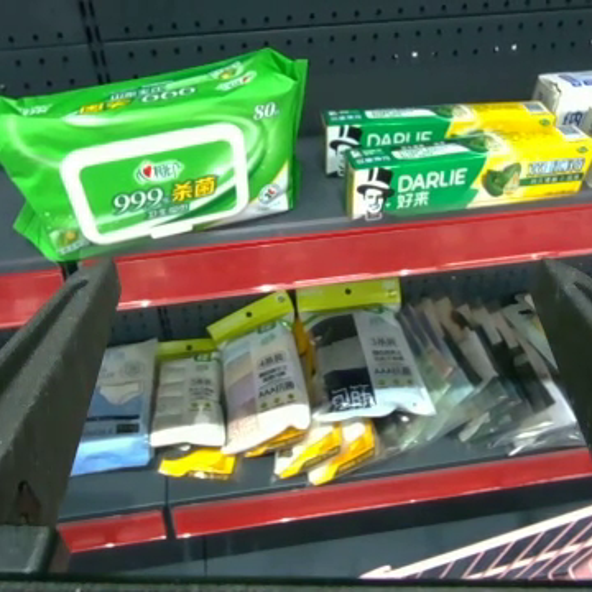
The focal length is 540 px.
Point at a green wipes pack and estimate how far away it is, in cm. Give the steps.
Pixel: (148, 157)
Edges: (13, 182), (296, 131)
Span in the image = sqrt((296 - 13)^2 + (182 - 131)^2) = 288 px
Real span ≈ 18.9 cm
Distance from the camera = focal length * real span / span in the image = 540 * 18.9 / 288 = 35.4 cm
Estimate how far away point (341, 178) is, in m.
0.47
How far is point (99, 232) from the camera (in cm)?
36.7
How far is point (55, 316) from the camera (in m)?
0.11
